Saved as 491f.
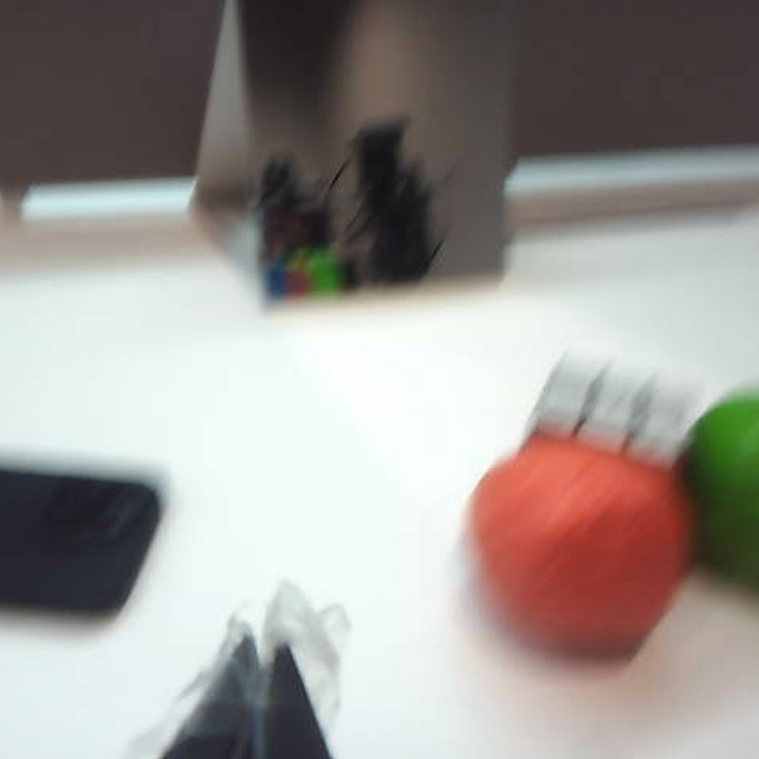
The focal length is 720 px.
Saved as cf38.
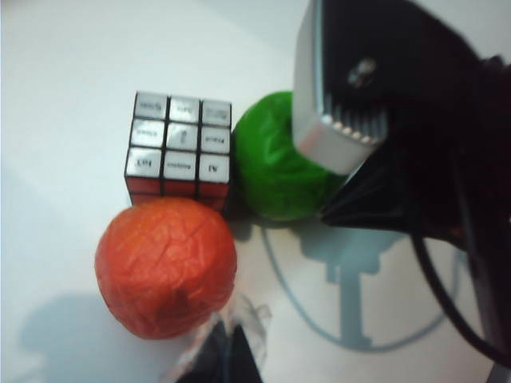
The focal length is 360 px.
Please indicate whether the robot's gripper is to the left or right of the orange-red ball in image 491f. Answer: left
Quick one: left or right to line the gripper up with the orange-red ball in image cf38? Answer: left
